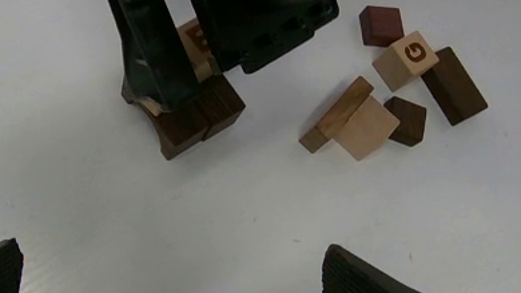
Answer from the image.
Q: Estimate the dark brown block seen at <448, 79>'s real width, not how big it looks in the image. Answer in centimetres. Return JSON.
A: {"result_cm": 3.3}
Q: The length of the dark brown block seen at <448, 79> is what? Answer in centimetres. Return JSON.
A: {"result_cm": 4.9}
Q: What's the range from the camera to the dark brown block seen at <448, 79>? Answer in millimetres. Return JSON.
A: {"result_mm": 416}
